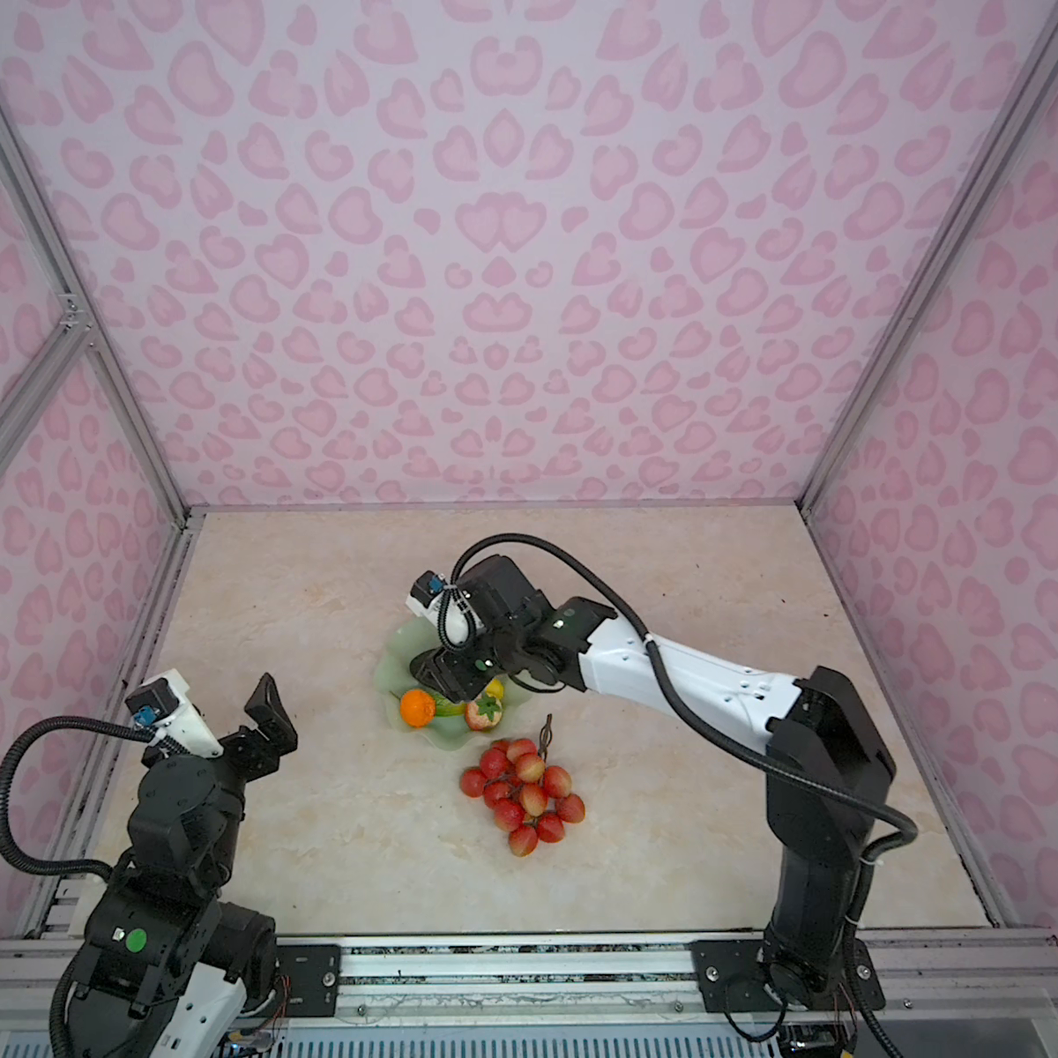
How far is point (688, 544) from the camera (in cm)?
118.2
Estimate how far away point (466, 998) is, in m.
0.738
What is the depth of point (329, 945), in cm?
76.6
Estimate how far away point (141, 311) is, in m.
0.973
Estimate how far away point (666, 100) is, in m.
0.791
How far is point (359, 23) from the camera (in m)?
0.735
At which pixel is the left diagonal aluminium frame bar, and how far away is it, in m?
(70, 335), 0.904 m
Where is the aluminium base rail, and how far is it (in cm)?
(971, 993), 74.1 cm
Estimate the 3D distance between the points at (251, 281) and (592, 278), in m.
0.487
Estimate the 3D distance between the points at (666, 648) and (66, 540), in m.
0.840
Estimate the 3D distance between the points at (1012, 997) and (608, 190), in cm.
106.8
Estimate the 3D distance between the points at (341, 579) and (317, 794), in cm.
37.3
